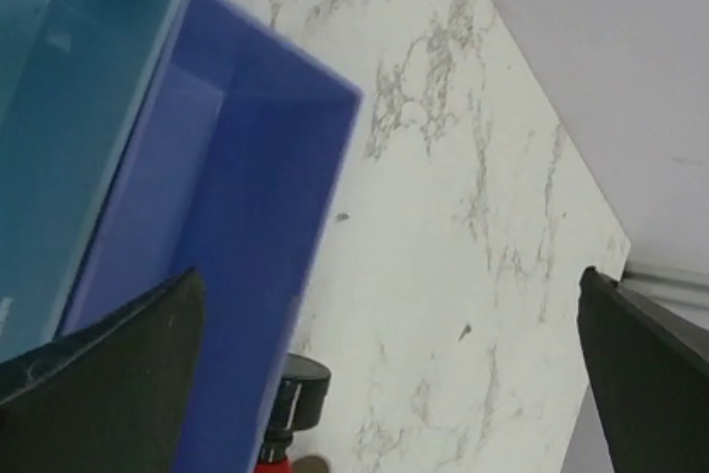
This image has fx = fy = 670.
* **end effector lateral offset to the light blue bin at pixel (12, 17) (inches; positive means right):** -4.4
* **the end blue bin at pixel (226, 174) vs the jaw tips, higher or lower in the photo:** higher
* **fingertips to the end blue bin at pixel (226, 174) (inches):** 4.8
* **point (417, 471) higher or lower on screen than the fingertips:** lower
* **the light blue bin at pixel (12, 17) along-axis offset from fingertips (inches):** 3.5
